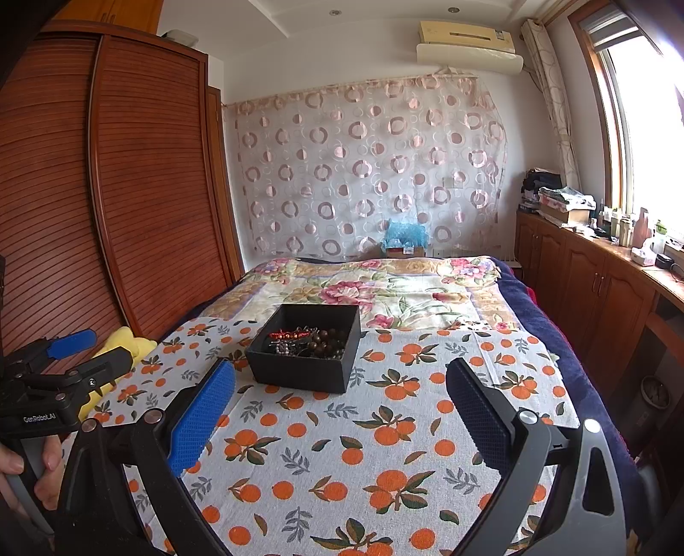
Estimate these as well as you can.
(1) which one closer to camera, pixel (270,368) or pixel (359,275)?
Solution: pixel (270,368)
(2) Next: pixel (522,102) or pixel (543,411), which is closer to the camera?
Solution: pixel (543,411)
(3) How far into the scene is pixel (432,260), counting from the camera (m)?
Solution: 1.38 m
